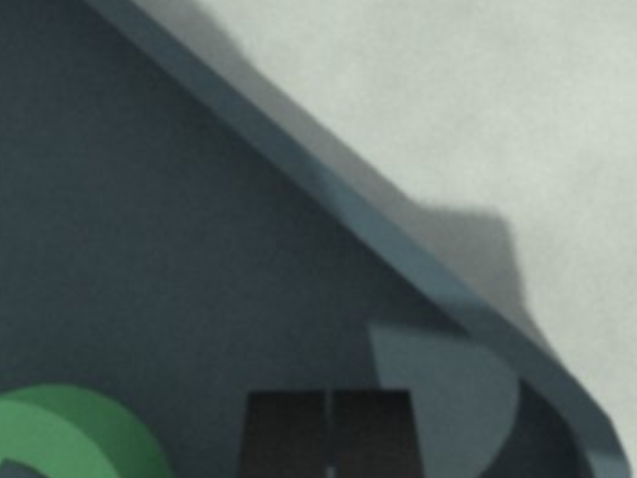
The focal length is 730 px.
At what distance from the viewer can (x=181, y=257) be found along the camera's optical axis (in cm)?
14.2

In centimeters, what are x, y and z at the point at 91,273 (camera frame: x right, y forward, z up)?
(-4.5, 14.5, -0.7)

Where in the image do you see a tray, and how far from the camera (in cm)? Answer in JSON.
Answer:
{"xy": [96, 260], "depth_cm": 14.5}

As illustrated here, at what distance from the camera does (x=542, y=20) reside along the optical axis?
135 millimetres

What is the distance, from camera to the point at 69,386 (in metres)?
0.143

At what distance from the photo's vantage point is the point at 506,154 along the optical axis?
135 mm

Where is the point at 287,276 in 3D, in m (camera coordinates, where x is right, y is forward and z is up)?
(-0.006, 0.138, -0.007)

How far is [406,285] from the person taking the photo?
0.439ft

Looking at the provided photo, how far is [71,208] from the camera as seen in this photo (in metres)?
0.146

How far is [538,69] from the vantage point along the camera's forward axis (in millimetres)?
135

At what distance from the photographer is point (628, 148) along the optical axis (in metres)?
0.131
